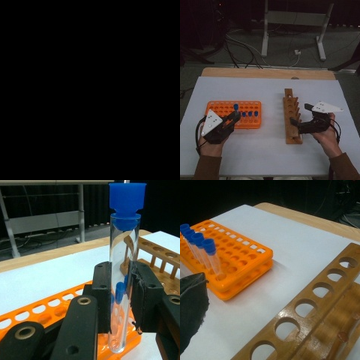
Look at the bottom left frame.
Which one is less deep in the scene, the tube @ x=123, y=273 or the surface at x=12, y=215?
the tube @ x=123, y=273

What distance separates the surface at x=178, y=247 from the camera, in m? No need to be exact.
0.52 m

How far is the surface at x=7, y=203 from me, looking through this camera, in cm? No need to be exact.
179 cm

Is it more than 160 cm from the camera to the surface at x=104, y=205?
yes

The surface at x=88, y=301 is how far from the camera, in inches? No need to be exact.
3 in

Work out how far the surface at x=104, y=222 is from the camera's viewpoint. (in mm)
2617 mm

